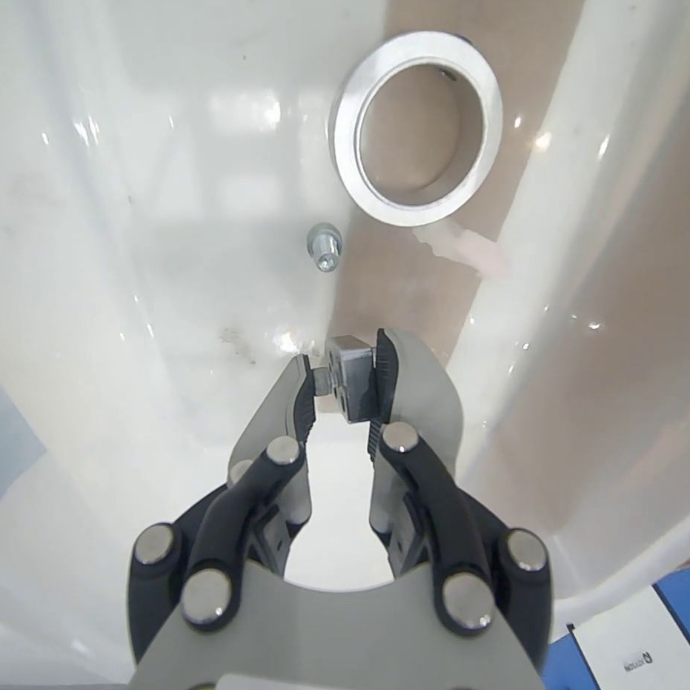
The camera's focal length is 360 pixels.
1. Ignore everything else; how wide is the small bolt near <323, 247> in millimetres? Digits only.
13
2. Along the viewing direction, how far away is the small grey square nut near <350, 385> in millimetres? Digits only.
122
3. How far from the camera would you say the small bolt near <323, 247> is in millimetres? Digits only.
127
